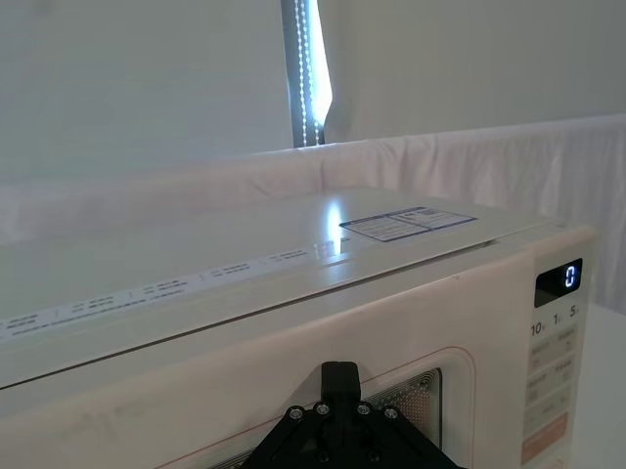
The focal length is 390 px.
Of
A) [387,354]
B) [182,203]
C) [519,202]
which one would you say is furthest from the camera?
[519,202]

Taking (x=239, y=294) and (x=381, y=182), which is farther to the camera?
(x=381, y=182)

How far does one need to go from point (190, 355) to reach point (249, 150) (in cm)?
60.0

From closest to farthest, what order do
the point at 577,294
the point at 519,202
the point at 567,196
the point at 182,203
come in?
the point at 577,294
the point at 182,203
the point at 519,202
the point at 567,196

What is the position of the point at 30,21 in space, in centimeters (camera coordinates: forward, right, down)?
(54.5, -40.5, -30.1)

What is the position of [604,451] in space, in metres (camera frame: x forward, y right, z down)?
(0.379, 0.284, 0.215)

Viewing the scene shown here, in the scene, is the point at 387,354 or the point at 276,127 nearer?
the point at 387,354

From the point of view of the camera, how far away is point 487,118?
0.896 metres

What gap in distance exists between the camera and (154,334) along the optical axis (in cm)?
17.3

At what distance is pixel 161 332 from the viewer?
174mm

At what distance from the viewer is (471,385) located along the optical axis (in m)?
0.227

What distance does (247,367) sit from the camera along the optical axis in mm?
165

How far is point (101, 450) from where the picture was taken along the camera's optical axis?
13.5 centimetres

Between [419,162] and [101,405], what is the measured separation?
0.543m

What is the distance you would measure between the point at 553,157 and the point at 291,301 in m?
0.748

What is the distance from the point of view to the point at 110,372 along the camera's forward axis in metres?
0.155

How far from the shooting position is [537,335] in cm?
25.9

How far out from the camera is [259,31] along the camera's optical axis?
0.683 meters

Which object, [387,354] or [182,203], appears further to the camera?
[182,203]

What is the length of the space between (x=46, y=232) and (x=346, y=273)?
34.3 cm

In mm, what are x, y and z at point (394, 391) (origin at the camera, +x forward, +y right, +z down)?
(200, 40, 81)

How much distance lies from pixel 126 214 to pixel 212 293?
27.2cm

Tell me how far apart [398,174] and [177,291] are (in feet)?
1.445
